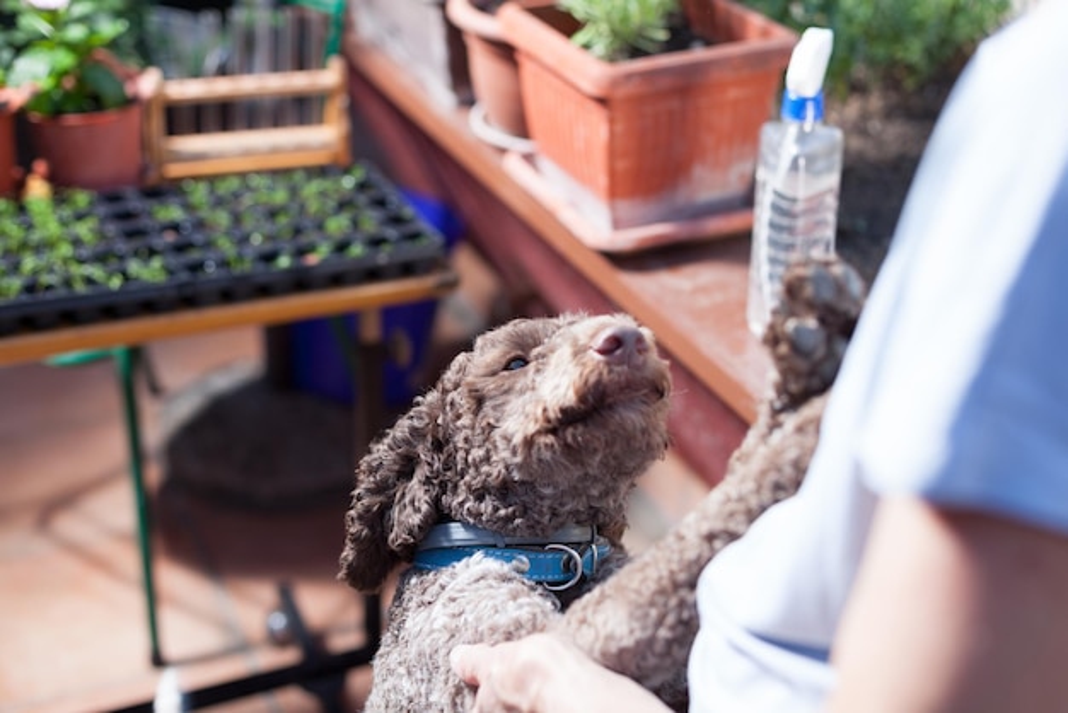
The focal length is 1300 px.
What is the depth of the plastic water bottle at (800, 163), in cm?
155.4
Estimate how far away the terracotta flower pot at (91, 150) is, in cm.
260.6
